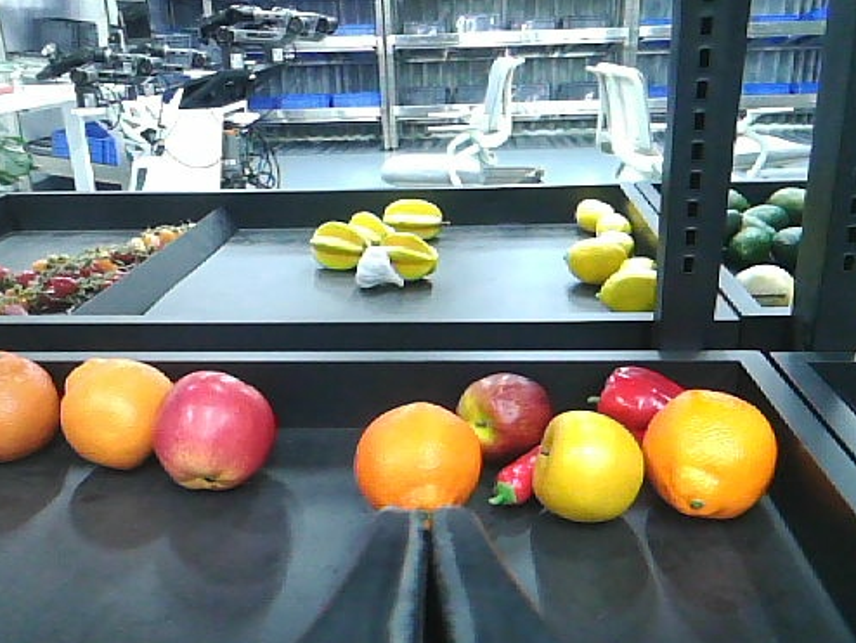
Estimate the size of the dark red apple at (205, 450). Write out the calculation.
Physical span ≈ 9.3 cm
Edge pixels: (186, 488), (240, 381)
Apparent span = √((240 − 186)² + (488 − 381)²) = 120 px
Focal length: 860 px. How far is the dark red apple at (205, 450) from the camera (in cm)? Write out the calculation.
Distance from the camera = focal length × physical span / apparent span = 860 × 9.3 / 120 = 66.7 cm
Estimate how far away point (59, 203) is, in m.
1.581
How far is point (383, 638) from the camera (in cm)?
8.2
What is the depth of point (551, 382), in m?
0.773
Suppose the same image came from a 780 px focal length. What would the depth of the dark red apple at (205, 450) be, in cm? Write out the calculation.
Distance from the camera = focal length × physical span / apparent span = 780 × 9.3 / 120 = 60.5 cm
